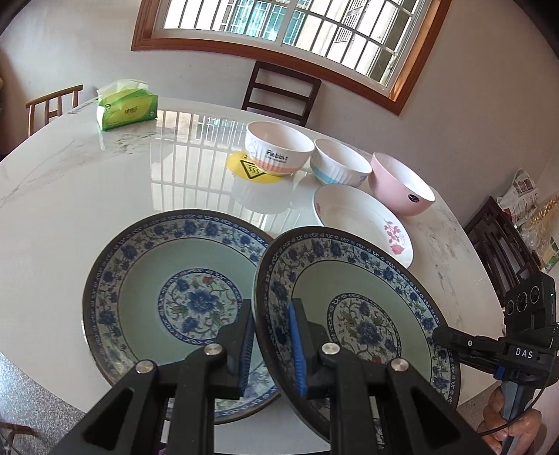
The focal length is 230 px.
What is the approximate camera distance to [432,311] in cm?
16.8

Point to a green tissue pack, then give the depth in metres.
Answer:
[127, 111], 0.343 metres

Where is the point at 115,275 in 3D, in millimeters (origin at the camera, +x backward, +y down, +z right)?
(-149, 37, -135)

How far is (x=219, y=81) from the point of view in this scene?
1005 mm

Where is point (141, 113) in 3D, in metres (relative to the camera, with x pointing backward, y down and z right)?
(-0.375, -0.249, -0.288)

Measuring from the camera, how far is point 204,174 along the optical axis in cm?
30.8

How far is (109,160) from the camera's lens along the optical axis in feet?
0.884

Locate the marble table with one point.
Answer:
(71, 196)

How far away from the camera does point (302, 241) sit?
16.1 centimetres

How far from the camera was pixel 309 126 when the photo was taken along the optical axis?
4.043ft

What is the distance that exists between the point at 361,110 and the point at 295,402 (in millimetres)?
1419

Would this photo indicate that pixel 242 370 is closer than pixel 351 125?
Yes

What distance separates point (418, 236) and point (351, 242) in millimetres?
301

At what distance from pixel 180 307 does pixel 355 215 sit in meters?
0.292

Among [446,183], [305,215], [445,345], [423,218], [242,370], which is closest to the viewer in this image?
[242,370]

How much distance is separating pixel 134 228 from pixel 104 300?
0.240ft

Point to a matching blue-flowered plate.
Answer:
[171,285]

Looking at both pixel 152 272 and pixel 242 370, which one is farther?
pixel 152 272

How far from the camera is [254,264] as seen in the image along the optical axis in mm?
211

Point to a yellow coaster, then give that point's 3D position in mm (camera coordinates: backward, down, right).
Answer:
[253, 170], at (-354, -91, -41)

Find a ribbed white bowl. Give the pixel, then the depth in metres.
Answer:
(340, 166), 0.338 metres

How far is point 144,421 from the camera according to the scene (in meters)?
0.036

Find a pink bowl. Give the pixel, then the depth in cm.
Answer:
[401, 185], 32.5 cm
